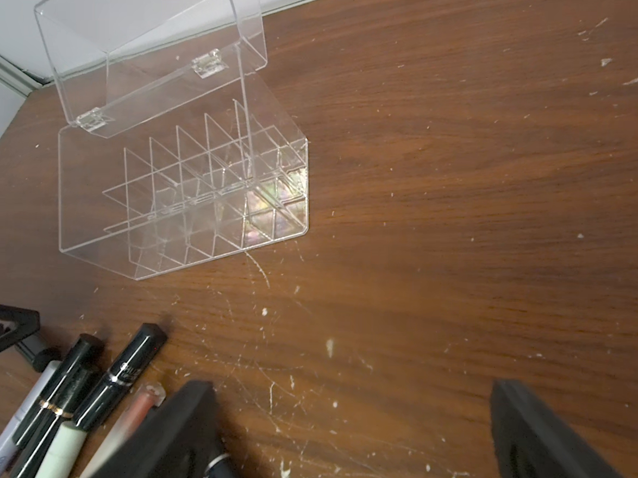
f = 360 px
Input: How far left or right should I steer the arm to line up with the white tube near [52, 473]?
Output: Left by 20.1 centimetres
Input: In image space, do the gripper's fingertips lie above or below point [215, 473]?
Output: Above
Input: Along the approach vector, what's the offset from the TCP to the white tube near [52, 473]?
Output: 8.1 centimetres
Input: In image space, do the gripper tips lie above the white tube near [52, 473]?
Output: Yes
